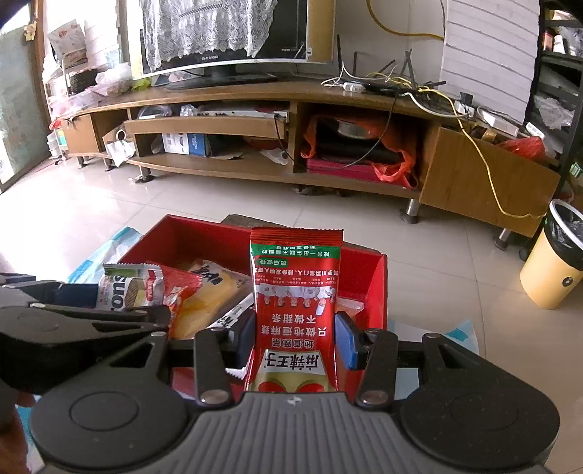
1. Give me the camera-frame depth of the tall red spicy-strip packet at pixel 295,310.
147 mm
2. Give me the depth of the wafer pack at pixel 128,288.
172 mm
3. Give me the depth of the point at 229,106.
762 mm
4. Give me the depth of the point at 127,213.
914 mm
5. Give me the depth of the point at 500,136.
531 mm
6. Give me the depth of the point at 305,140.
790 mm
